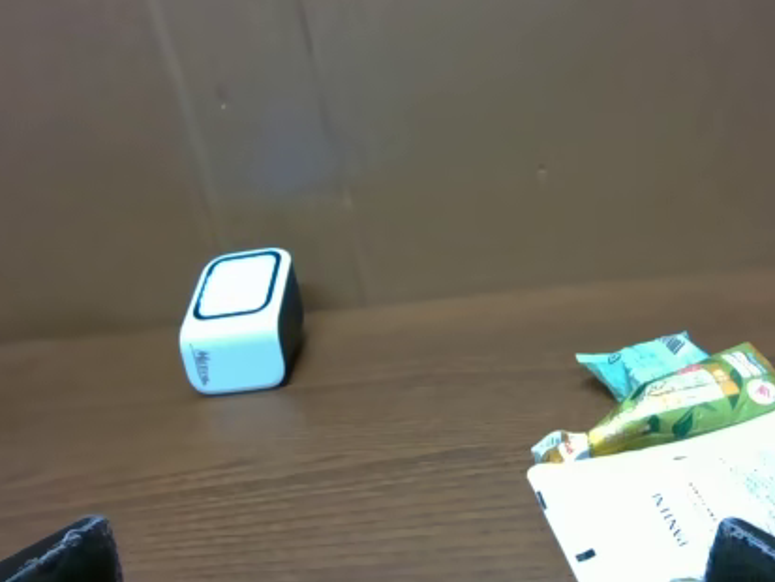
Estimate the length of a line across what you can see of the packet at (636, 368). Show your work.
Real span ≈ 7.3 cm
Edge pixels: (598, 377), (706, 354)
Span in the image = √((706 - 598)² + (377 - 354)²) = 110 px
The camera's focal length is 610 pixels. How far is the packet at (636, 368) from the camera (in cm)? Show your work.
Depth = focal length · real span / span in the image = 610 · 7.3 / 110 = 40.5 cm
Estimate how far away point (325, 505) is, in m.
0.38
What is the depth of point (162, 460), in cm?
45.4
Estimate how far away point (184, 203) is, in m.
0.64
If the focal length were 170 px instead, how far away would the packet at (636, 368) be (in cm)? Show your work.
Depth = focal length · real span / span in the image = 170 · 7.3 / 110 = 11.3 cm
